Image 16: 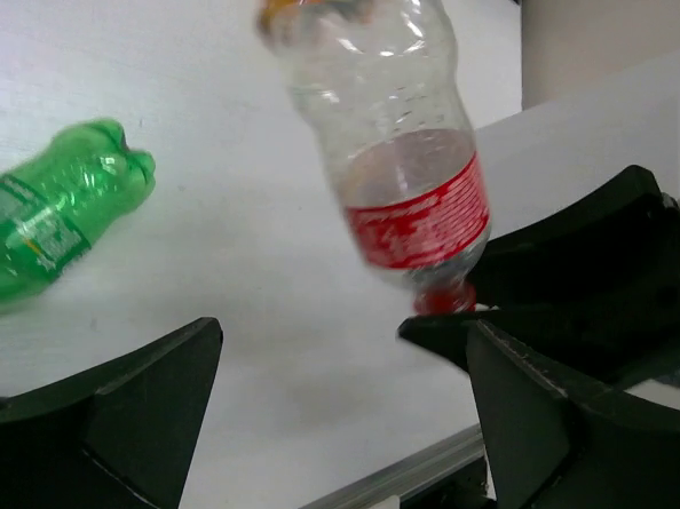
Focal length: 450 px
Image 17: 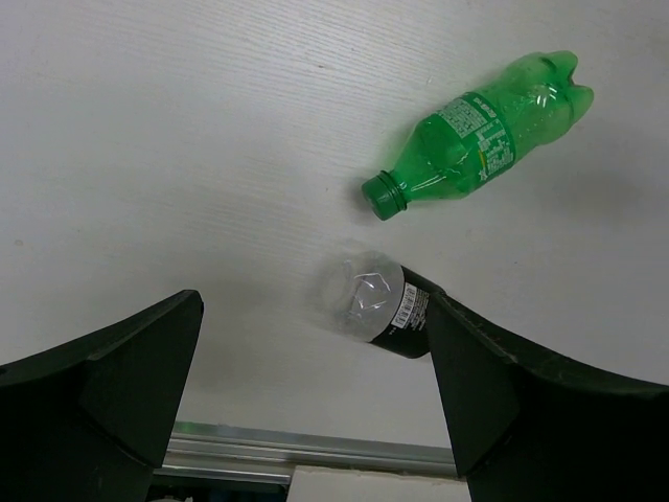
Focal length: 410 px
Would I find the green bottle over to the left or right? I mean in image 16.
left
